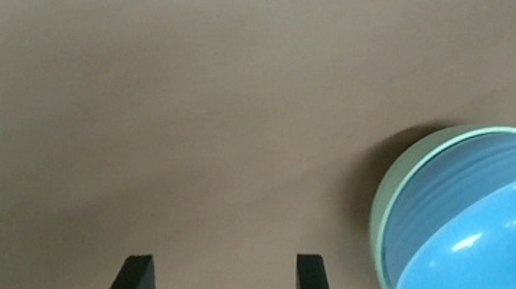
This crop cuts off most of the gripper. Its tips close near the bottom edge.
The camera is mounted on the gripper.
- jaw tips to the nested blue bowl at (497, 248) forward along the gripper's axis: 183 millimeters
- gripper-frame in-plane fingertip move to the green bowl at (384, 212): Right 80 millimeters, down 30 millimeters
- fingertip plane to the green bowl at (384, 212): 151 millimeters
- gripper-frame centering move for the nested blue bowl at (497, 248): Right 160 millimeters, down 65 millimeters
